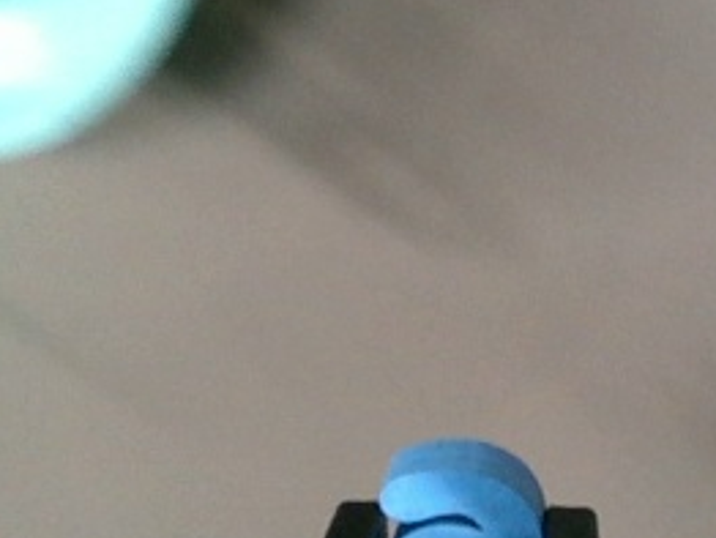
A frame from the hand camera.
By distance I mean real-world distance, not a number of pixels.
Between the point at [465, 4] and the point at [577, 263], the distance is 6.2cm.
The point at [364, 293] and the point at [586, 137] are 7.3cm apart.
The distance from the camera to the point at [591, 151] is 21.0cm.
